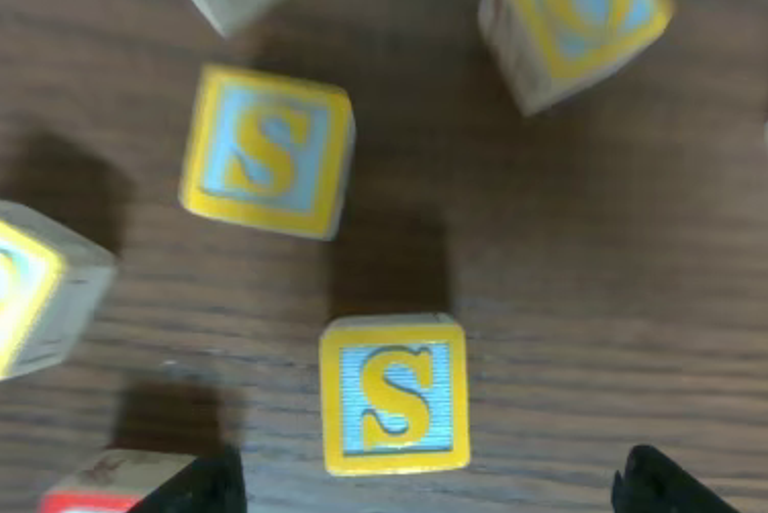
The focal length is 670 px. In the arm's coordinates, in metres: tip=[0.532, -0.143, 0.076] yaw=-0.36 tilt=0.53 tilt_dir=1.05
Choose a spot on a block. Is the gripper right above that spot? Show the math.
Block: pixel (395, 426)
Going straight down, the gripper lands at: (400, 428)
Gap right in the image ~ -0.001 m
Gap up in the image ~ 0.001 m
Image right, in the arm's axes = (cos(yaw), sin(yaw)) = (cos(-0.36), sin(-0.36)) = (0.936, -0.352)
Image up, in the arm's axes = (-sin(yaw), cos(yaw)) = (0.352, 0.936)
Move = gap right * image right + gap up * image up = -0.001 * (0.936, -0.352) + 0.001 * (0.352, 0.936) = (-0.001, 0.001) m
Target = tip + move = (0.532, -0.143) + (-0.001, 0.001) = (0.531, -0.142) m
Length of the move = sqrt((-0.001)**2 + 0.001**2) = 0.001 m
Lined up (within 0.02 m)? 0.001 < 0.02, so yes
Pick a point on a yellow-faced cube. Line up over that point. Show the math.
Yellow-faced cube: pixel (577, 7)
Going straight down, the gripper lands at: (400, 428)
Gap right in the image ~ 0.036 m
Gap up in the image ~ 0.088 m
Image right, in the arm's axes = (cos(yaw), sin(yaw)) = (cos(-0.36), sin(-0.36)) = (0.936, -0.352)
Image up, in the arm's axes = (-sin(yaw), cos(yaw)) = (0.352, 0.936)
Move = gap right * image right + gap up * image up = 0.036 * (0.936, -0.352) + 0.088 * (0.352, 0.936) = (0.065, 0.070) m
Target = tip + move = (0.532, -0.143) + (0.065, 0.070) = (0.597, -0.073) m
Length of the move = sqrt(0.065**2 + 0.070**2) = 0.096 m
Already lined up (within 0.02 m)? 0.096 >= 0.02, so no
